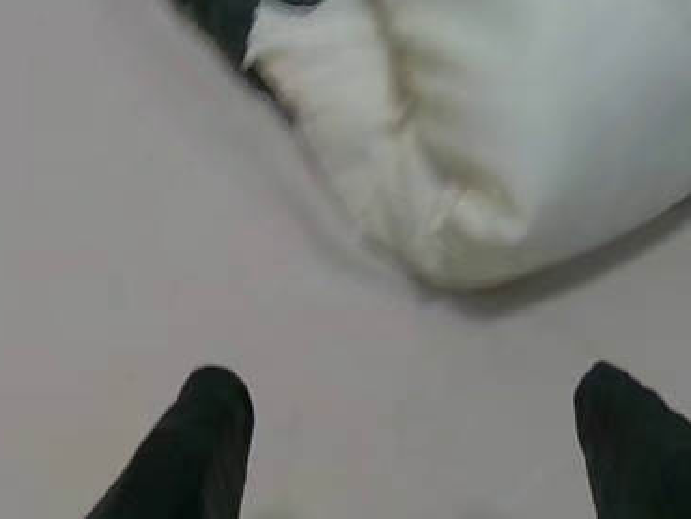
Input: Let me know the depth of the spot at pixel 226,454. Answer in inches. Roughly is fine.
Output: The depth is 4in.
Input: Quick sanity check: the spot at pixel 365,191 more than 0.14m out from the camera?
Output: Yes
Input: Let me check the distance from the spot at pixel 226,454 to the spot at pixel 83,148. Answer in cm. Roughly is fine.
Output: Around 28cm, point to point.
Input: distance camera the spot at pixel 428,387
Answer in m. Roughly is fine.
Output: About 0.25m.
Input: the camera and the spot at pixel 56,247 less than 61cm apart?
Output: Yes
